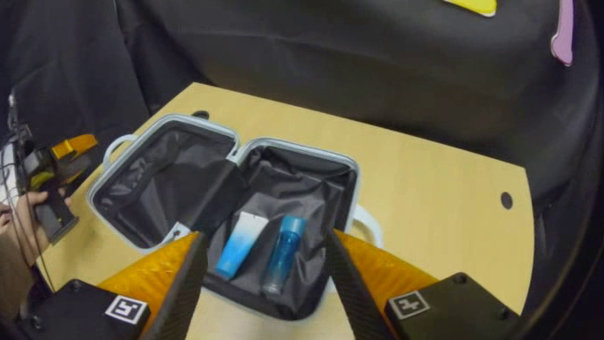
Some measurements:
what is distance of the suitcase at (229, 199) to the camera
about 458 mm
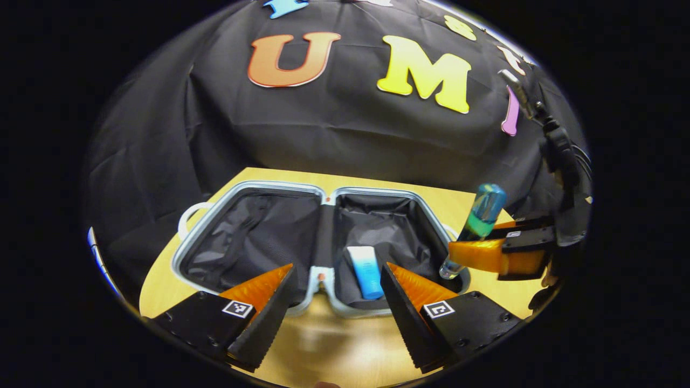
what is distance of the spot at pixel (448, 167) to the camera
about 577 mm
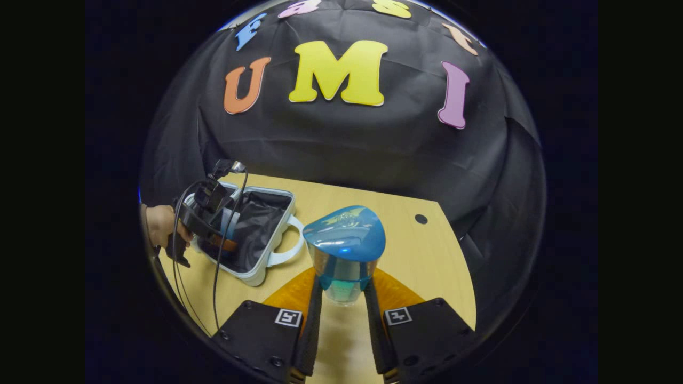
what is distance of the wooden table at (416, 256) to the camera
about 410 mm
